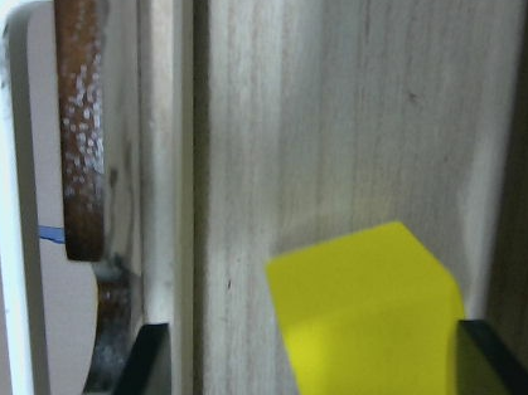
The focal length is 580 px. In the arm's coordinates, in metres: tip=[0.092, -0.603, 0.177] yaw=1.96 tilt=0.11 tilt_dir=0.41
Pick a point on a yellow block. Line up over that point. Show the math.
Yellow block: at (363, 323)
Where the gripper would land: (307, 322)
Error right in the picture ≈ 0.015 m
Error up in the picture ≈ 0.000 m
Picture right, in the arm's axes = (cos(yaw), sin(yaw)) = (cos(1.96), sin(1.96)) = (-0.379, 0.925)
Picture up, in the arm's axes = (-sin(yaw), cos(yaw)) = (-0.925, -0.379)
Move = error right × picture right + error up × picture up = 0.015 × (-0.379, 0.925) + 0.000 × (-0.925, -0.379) = (-0.006, 0.014) m
Target = tip + move = (0.092, -0.603) + (-0.006, 0.014) = (0.086, -0.589) m
Length of the move = √((-0.006)² + 0.014²) = 0.015 m
Lined up already (within 0.02 m)? 0.015 < 0.02, so yes
